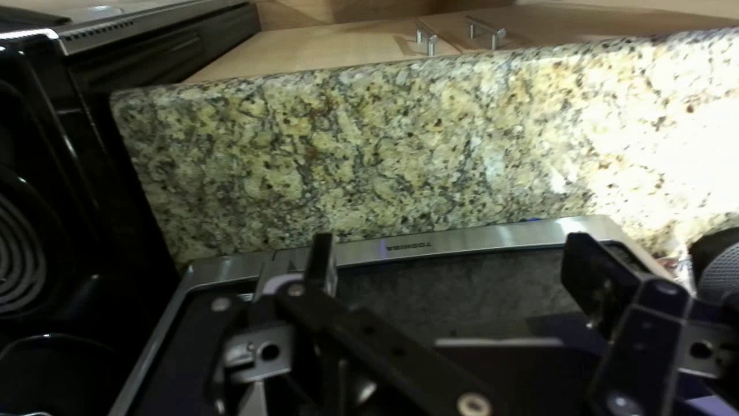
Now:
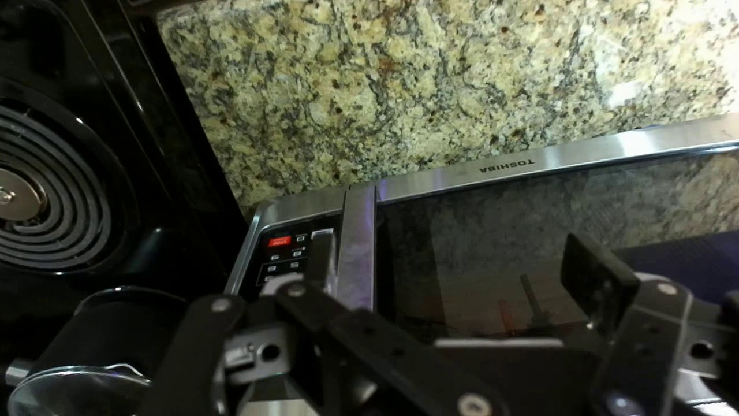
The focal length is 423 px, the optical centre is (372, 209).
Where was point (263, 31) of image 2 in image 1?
[205, 118]
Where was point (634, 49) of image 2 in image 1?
[515, 158]
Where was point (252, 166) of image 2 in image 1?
[188, 227]
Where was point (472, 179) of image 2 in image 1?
[378, 256]
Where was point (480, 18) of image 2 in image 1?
[389, 124]
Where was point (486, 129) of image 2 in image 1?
[397, 211]
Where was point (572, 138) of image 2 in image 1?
[469, 224]
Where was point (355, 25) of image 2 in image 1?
[285, 120]
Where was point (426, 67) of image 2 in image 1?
[345, 158]
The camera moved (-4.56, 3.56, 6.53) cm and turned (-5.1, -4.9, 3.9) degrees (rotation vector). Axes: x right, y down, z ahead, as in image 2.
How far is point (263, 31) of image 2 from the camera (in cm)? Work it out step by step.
In image 1: (205, 118)
Lens distortion: small
Corrected for the turn = (205, 118) rotated by (5.1, 4.9, -3.9) degrees = (235, 92)
Disparity in y = 92 - 31 = 61 px
Pixels from centre = 92 - 209 = -117 px
Depth = (focal length · move down - pixels from centre · move ahead) / disparity = (423 · 3.56 - (-117) · 6.53) / 61 = (1505.88 - (-764.01)) / 61 = 2269.89 / 61 = 37.2 cm
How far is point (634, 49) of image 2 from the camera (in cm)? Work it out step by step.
In image 1: (515, 158)
Lens distortion: small
Corrected for the turn = (515, 158) rotated by (5.1, 4.9, -3.9) degrees = (554, 105)
Disparity in x = 554 - 634 = -80 px
Pixels from centre = 554 - 372 = 182 px
Depth = (focal length · move right - pixels from centre · move ahead) / disparity = (423 · (-4.56) - 182 · 6.53) / (-80) = (-1928.88 - 1188.46) / (-80) = -3117.34 / (-80) = 39.0 cm
